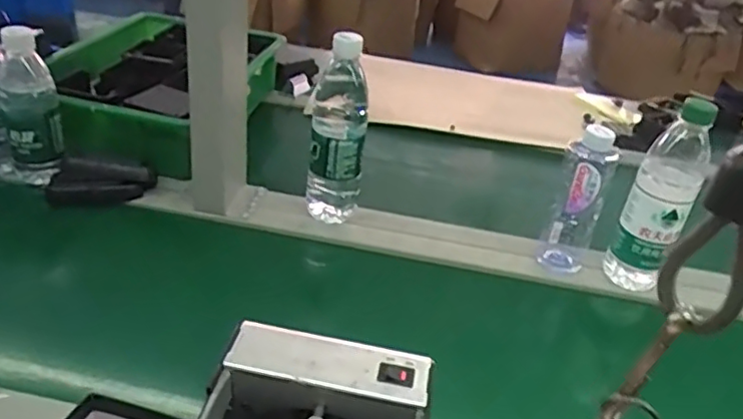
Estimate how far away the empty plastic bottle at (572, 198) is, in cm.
72.0
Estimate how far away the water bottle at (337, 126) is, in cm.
74.4
